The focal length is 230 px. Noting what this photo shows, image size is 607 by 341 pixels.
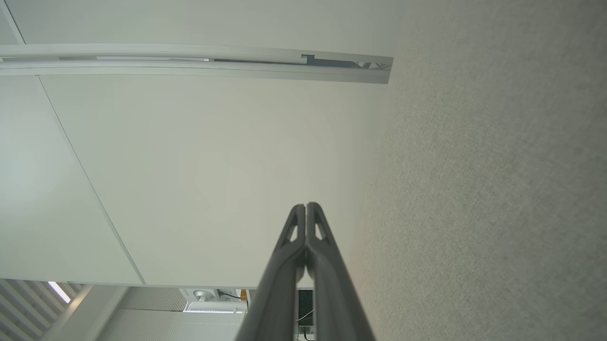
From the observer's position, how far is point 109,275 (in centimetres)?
110.0

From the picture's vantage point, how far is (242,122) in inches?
27.95

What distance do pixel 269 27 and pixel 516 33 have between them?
0.578 m

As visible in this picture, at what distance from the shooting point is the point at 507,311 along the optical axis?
12.5cm

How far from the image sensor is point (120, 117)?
0.704m

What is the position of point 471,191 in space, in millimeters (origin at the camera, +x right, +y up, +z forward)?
(116, -15, 160)

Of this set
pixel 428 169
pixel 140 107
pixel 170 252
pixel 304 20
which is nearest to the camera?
pixel 428 169

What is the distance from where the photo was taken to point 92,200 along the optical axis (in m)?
0.870

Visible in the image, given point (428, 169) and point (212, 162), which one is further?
point (212, 162)

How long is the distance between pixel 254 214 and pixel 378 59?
25.95 inches

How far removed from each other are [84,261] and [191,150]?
0.871 m

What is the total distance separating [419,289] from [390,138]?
0.182m

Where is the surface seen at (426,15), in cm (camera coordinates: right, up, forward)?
(12.7, 15.8, 23.8)

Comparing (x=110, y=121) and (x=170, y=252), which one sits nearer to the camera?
(x=110, y=121)

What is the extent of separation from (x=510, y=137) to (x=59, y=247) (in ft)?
5.066

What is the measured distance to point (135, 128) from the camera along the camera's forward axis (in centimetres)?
72.2

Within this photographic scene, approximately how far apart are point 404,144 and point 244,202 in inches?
27.54

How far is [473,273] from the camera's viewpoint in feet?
0.494

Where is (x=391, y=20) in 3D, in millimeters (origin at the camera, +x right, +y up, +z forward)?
(219, 368, 574)

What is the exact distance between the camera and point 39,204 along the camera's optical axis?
0.888 m

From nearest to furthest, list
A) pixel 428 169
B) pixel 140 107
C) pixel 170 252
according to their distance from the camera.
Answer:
1. pixel 428 169
2. pixel 140 107
3. pixel 170 252

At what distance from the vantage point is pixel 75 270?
3.572 feet

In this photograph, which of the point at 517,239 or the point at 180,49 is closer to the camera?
the point at 517,239
